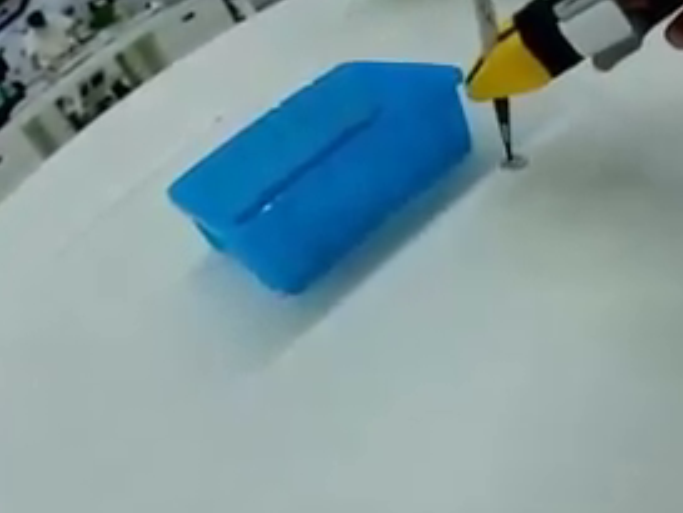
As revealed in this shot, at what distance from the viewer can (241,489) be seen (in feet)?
0.67

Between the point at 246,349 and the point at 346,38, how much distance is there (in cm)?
47.7

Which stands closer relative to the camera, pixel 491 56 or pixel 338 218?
pixel 491 56

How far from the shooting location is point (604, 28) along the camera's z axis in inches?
7.92

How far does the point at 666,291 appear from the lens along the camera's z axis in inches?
7.57

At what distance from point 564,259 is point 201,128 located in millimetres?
455

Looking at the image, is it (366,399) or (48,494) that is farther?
(48,494)

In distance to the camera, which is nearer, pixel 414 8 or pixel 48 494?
pixel 48 494

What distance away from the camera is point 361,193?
0.29 m

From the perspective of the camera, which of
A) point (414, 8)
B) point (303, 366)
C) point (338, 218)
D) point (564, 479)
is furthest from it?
point (414, 8)

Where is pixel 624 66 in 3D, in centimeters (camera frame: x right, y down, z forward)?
(20.7, -15.3, 34.2)

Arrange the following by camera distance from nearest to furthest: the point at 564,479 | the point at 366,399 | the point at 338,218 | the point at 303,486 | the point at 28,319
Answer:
the point at 564,479 → the point at 303,486 → the point at 366,399 → the point at 338,218 → the point at 28,319

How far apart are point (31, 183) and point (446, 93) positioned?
84.2 centimetres

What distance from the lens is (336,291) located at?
27.2 cm

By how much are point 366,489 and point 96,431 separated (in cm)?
17.7

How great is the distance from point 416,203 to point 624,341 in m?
0.15

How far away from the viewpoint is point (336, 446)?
20.3 cm

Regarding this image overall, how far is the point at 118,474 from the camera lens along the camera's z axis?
240mm

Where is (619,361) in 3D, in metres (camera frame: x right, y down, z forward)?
(0.106, 0.037, 0.179)

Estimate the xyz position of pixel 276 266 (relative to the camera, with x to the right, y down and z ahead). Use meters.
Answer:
(-0.033, 0.005, 0.269)

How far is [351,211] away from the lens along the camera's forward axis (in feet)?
0.94

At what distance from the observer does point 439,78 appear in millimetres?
308

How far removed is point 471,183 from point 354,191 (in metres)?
0.07
